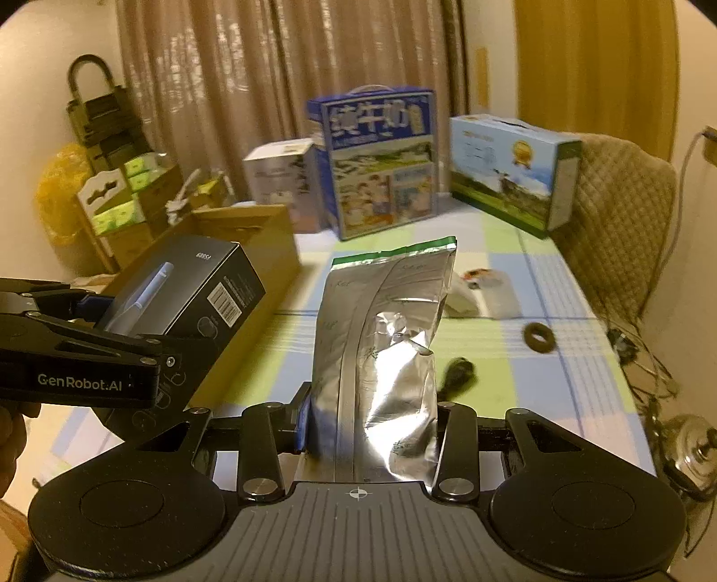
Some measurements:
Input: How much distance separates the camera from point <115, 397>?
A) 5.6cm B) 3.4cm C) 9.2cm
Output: C
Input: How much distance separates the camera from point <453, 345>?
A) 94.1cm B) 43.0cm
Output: B
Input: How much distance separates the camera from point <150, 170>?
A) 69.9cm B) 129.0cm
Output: B
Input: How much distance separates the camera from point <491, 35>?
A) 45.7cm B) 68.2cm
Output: B
